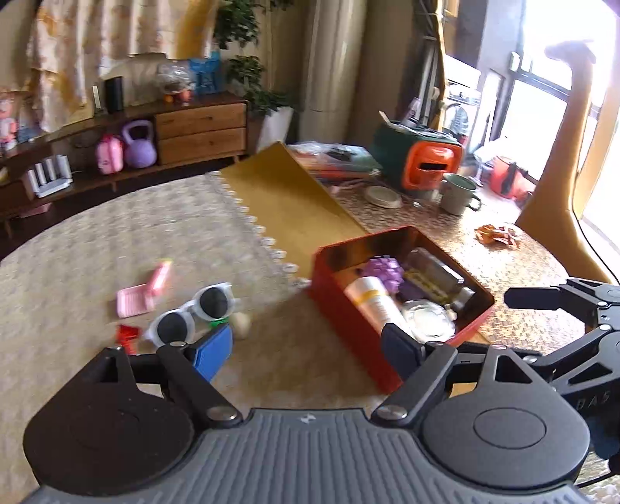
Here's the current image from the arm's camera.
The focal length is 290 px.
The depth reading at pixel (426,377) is eight centimetres.
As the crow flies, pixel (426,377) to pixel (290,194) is fifty-three centimetres.
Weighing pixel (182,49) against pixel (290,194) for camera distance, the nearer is pixel (290,194).
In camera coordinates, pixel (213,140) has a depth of one hundred forty-six centimetres.
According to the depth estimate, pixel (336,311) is thirty-two centimetres from the camera.
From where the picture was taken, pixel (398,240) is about forty-two centimetres away.
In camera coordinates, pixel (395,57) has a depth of one hundred thirty-five centimetres.
